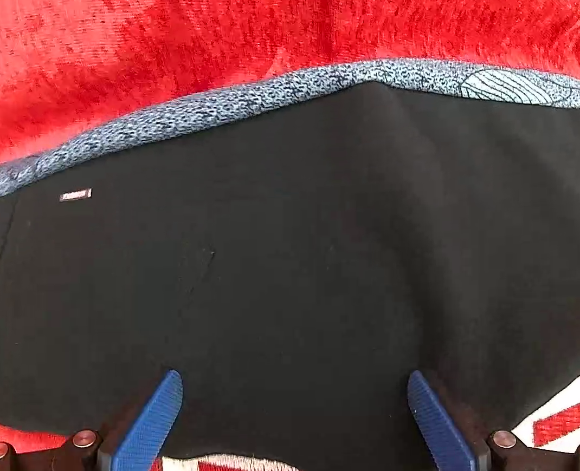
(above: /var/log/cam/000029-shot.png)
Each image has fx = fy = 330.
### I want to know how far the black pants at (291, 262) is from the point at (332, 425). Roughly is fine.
0.07 metres.

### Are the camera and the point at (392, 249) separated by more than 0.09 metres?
Yes.

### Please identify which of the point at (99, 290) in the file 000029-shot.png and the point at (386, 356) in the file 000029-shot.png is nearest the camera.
The point at (386, 356) in the file 000029-shot.png.

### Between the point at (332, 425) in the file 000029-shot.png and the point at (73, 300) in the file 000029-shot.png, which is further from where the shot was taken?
The point at (73, 300) in the file 000029-shot.png.

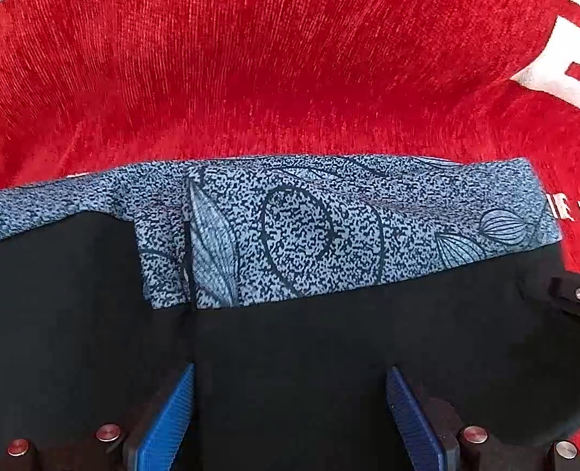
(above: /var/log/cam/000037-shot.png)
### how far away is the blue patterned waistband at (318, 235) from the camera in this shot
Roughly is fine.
0.12 metres.

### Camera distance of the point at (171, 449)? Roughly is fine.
0.08 metres.

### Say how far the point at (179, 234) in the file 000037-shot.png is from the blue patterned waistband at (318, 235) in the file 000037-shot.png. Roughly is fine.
0.05 metres.

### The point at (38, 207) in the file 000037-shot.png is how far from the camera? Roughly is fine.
0.13 metres.

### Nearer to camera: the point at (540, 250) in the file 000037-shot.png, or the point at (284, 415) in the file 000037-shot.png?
The point at (284, 415) in the file 000037-shot.png.

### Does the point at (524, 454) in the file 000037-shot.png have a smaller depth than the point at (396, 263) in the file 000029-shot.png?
Yes.

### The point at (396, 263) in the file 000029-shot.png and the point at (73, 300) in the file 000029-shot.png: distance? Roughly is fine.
0.16 metres.

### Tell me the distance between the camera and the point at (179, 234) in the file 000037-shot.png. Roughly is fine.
0.13 metres.

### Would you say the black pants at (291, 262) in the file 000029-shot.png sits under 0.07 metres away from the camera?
No.

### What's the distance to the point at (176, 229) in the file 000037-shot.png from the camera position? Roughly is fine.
0.13 metres.

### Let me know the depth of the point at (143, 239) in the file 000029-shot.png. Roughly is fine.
0.15 metres.

